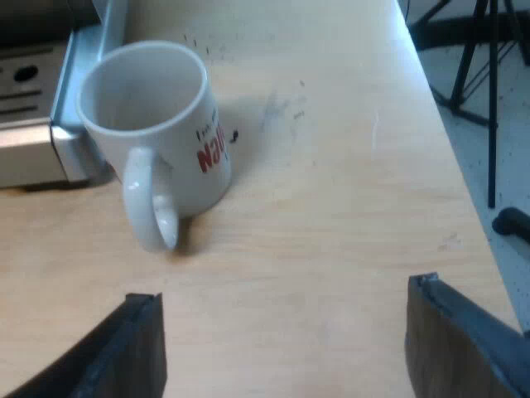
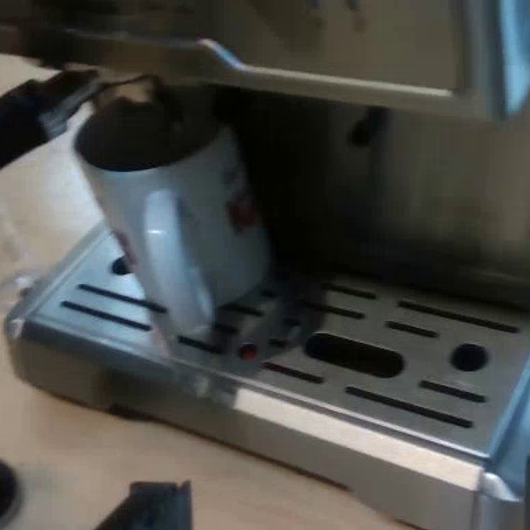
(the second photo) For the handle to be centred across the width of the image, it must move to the right.
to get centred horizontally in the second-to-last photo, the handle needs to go right.
